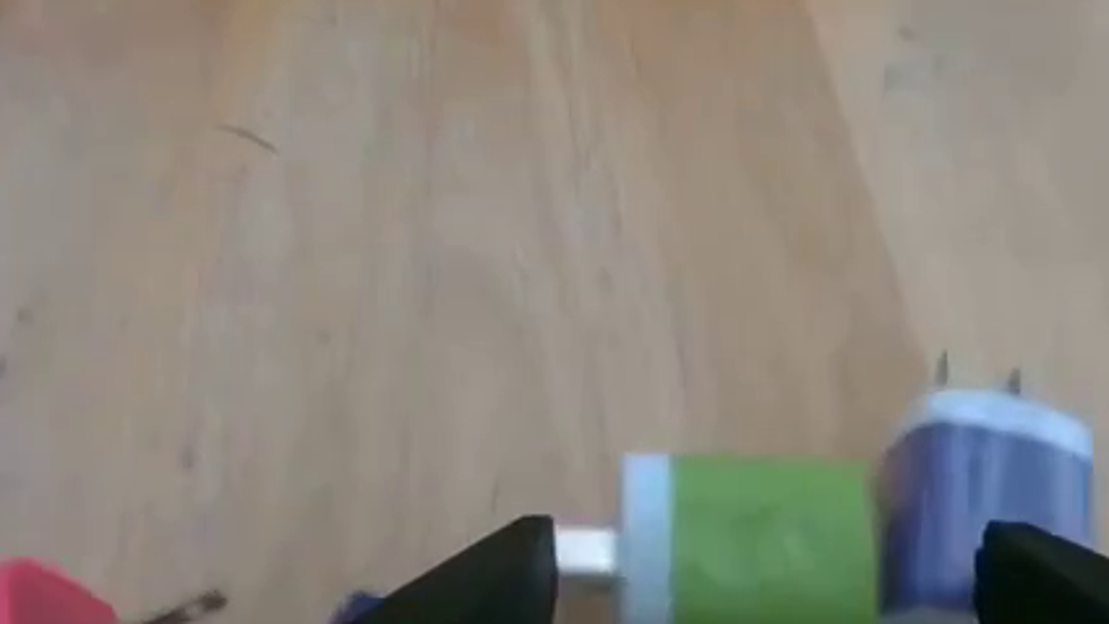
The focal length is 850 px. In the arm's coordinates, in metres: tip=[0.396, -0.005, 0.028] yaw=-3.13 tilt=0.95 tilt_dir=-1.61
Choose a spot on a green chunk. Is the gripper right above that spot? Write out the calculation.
Green chunk: at (750, 570)
Spot straight below the gripper: (763, 547)
Error right in the picture ~ -0.002 m
Error up in the picture ~ -0.003 m
Picture right, in the arm's axes = (cos(yaw), sin(yaw)) = (cos(-3.13), sin(-3.13)) = (-1.000, -0.012)
Picture up, in the arm's axes = (-sin(yaw), cos(yaw)) = (0.012, -1.000)
Move = error right * picture right + error up * picture up = -0.002 * (-1.000, -0.012) + (-0.003) * (0.012, -1.000) = (0.002, 0.003) m
Target = tip + move = (0.396, -0.005) + (0.002, 0.003) = (0.398, -0.002) m
Length of the move = sqrt(0.002**2 + 0.003**2) = 0.004 m
Lined up (within 0.02 m)? 0.004 < 0.02, so yes
